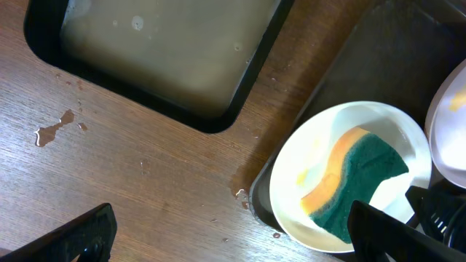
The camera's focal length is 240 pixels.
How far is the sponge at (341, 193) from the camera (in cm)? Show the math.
Real size ~ 11.2 cm
Endpoints: (317, 224), (384, 142)
Size in pixels = sqrt((384 - 317)**2 + (224 - 142)**2) = 106 px
Distance = focal length * real size / size in pixels = 240 * 11.2 / 106 = 25.4 cm
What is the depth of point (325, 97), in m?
0.26
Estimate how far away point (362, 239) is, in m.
0.09
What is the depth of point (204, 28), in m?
0.23
